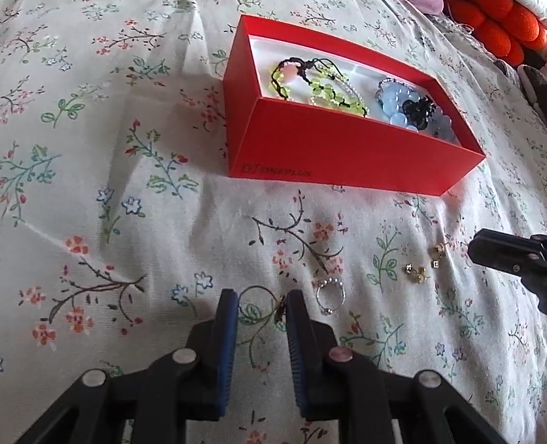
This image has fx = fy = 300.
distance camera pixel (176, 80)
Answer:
17.9 centimeters
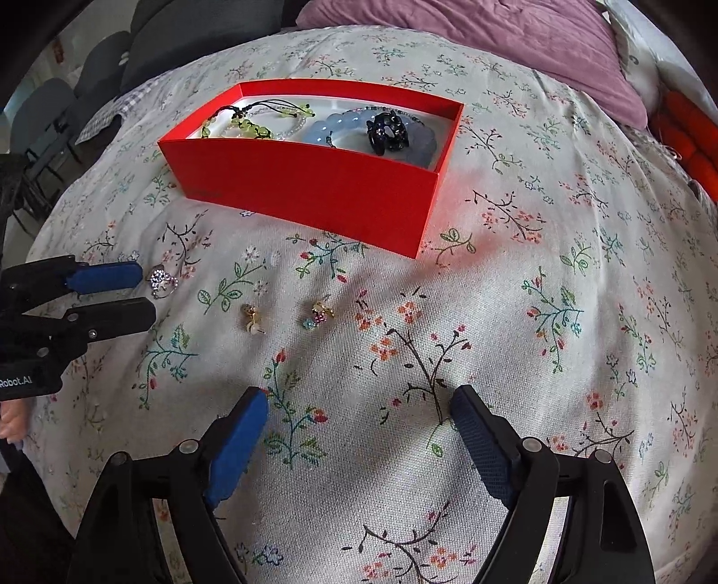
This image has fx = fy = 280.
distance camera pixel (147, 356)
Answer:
11.7 centimeters
